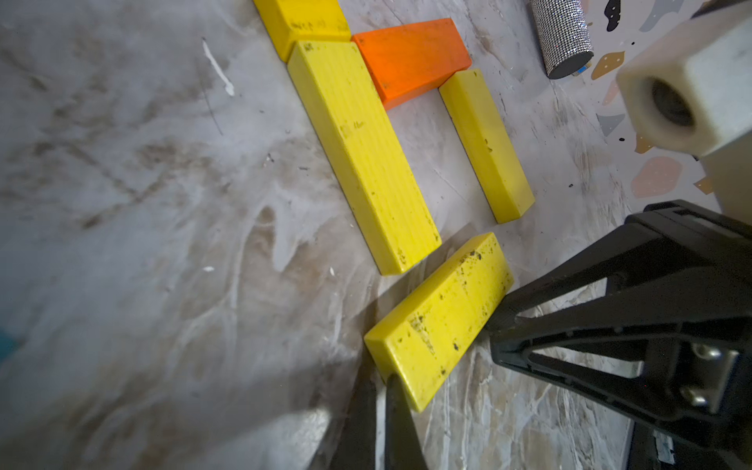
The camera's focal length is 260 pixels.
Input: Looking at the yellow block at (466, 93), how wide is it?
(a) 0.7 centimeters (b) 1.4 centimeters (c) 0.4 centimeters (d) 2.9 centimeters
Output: (d)
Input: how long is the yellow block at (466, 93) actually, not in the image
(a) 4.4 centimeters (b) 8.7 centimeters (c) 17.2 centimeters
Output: (b)
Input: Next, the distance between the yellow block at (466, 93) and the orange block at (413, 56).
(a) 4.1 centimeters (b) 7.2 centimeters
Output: (a)
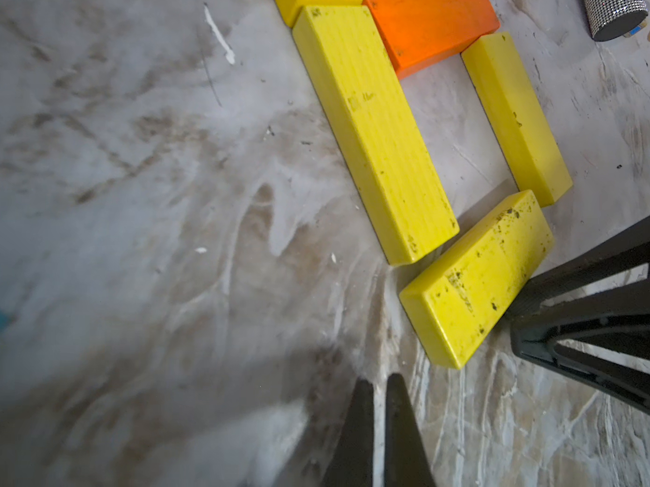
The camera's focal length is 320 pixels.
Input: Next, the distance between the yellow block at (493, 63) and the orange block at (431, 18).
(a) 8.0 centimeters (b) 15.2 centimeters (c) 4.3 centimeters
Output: (c)
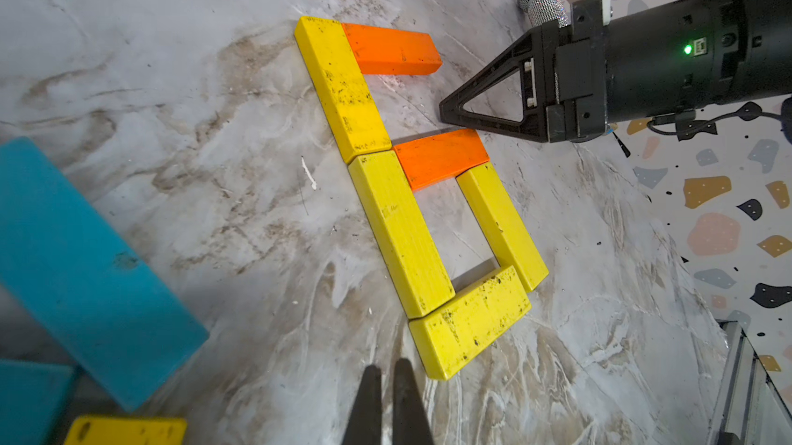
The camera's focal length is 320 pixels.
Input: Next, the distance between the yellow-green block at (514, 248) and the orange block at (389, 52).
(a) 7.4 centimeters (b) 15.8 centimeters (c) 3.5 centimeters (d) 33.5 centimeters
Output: (b)
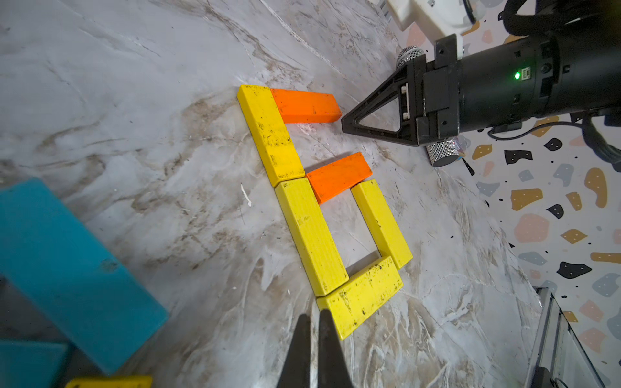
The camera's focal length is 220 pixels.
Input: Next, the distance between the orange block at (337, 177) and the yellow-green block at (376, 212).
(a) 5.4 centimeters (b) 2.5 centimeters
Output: (a)
